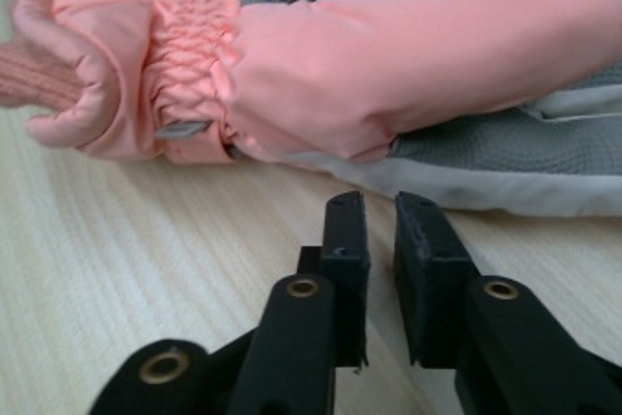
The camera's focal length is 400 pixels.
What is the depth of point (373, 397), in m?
0.103
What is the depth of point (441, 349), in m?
0.074
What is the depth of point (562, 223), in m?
0.118
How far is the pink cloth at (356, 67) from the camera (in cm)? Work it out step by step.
Physical size ≈ 12.5 cm
Endpoints: (76, 67), (602, 67)
Apparent size = 602 - 76 = 526 px
Distance from the camera = focal length * physical size / apparent size = 400 * 12.5 / 526 = 9.5 cm
